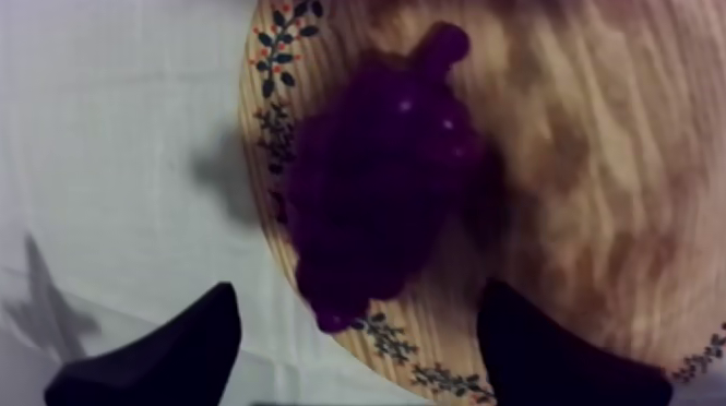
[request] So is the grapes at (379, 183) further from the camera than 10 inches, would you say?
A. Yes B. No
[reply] B
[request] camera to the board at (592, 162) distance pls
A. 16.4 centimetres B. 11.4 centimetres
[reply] A
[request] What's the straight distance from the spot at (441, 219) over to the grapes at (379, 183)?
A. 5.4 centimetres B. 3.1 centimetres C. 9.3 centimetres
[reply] B
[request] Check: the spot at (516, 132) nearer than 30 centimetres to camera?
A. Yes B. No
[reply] A
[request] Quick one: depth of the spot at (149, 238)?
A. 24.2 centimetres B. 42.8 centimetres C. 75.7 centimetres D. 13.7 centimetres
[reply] A
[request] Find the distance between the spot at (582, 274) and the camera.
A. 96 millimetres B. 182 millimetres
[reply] B
